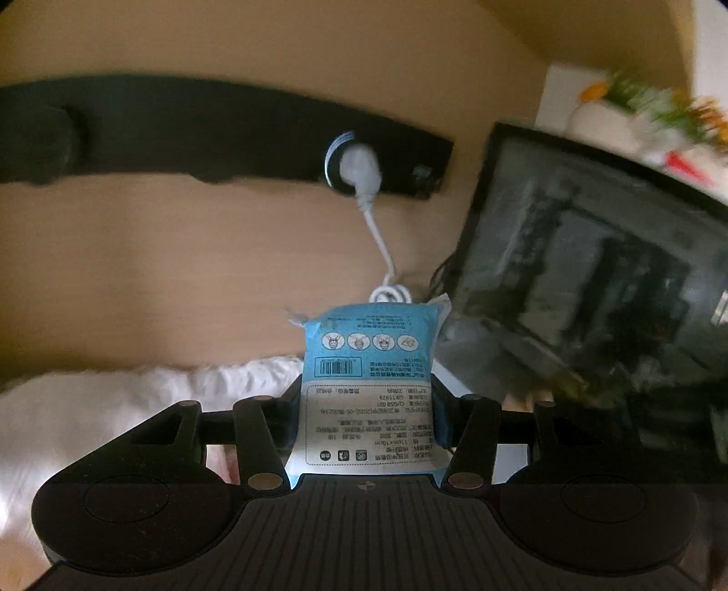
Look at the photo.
Q: What is the depth value of the point at <421, 188>, in centimeters?
A: 36.7
Q: Along the viewing direction, how far away is the point at <133, 126>, in centimeters?
A: 18.4
Q: Who is nearer to the camera, the point at <178, 157> or the point at <336, 69>?
A: point at <178, 157>
